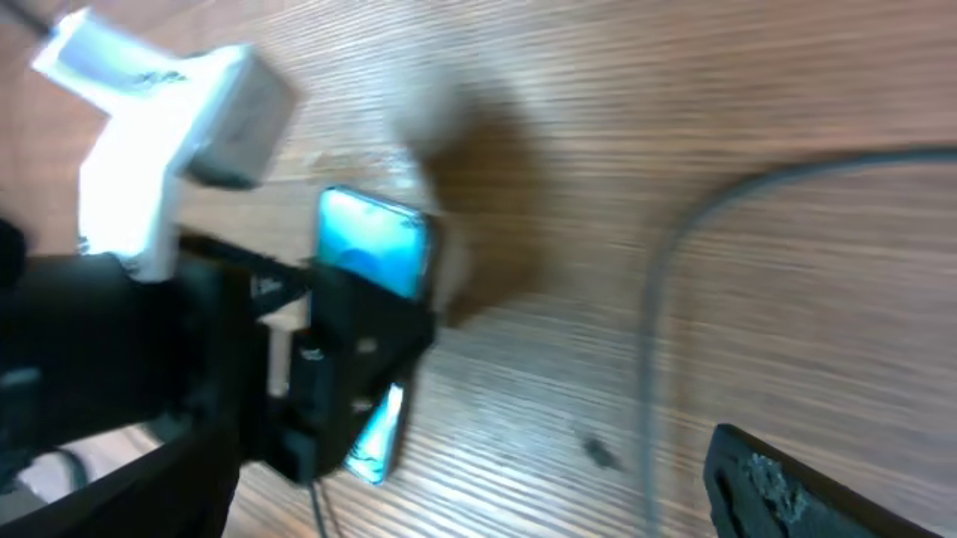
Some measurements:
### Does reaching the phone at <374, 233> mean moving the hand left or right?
left

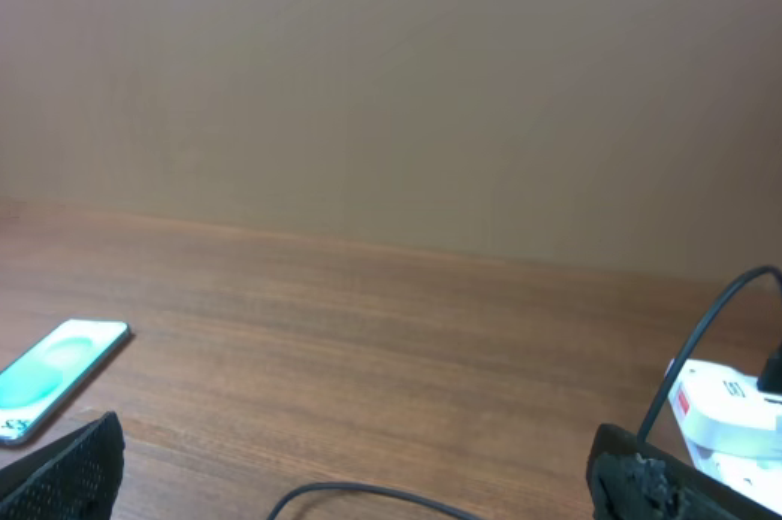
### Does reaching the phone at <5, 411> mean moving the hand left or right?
left

